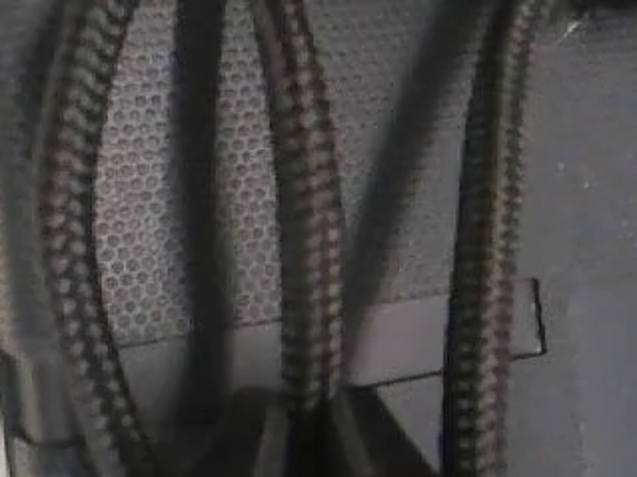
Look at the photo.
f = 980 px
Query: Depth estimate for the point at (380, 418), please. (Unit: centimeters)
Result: 10.7 centimeters.
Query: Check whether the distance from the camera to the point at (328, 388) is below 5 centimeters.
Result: No.
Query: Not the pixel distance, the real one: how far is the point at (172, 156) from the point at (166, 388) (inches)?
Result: 1.3 inches.
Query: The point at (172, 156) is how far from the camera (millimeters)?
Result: 138 millimeters.
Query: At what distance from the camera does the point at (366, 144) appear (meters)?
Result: 0.148 meters.
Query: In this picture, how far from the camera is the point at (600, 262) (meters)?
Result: 0.163 meters.
